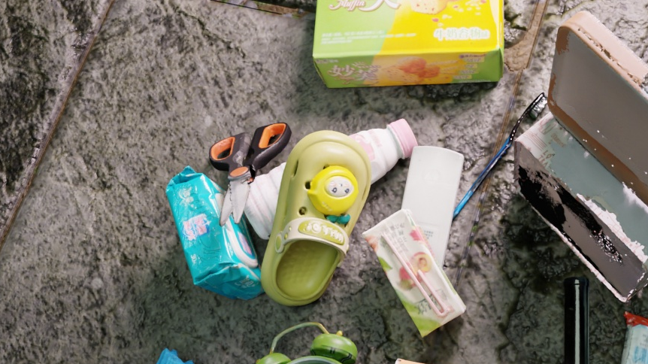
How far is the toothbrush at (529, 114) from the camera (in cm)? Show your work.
Edges: (546, 94), (453, 214)
Real span across the view ≈ 16.6 cm
Span in the image = sqrt((546 - 453)^2 + (214 - 94)^2) = 152 px
Focal length ≈ 690 px
Distance from the camera = focal length * real span / span in the image = 690 * 16.6 / 152 = 75.4 cm
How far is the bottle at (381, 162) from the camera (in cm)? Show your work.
Edges: (245, 216), (411, 128)
Real span across the view ≈ 20.3 cm
Span in the image = sqrt((411 - 245)^2 + (216 - 128)^2) = 188 px
Distance from the camera = focal length * real span / span in the image = 690 * 20.3 / 188 = 74.5 cm
